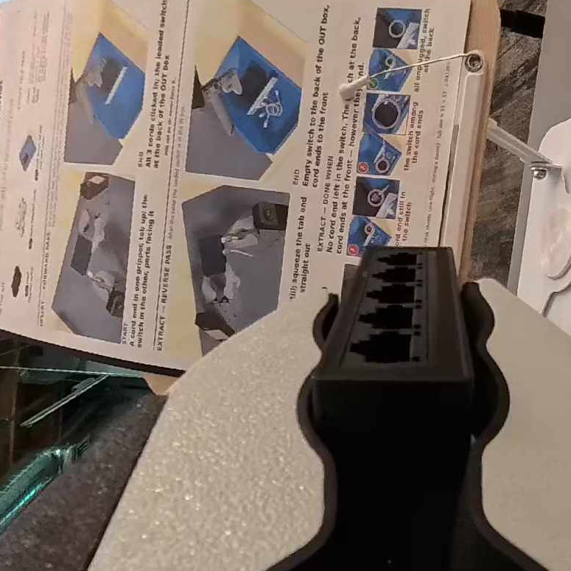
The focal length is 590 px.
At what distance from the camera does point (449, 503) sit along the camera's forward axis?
8.7cm

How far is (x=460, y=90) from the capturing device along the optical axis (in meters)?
0.390

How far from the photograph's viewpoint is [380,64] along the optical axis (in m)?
0.417

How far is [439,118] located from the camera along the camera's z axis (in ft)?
1.303

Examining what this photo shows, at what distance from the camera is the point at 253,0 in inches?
17.53

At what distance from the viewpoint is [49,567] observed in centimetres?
7.2

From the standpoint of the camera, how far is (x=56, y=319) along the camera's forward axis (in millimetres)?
525

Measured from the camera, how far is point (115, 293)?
1.607 ft
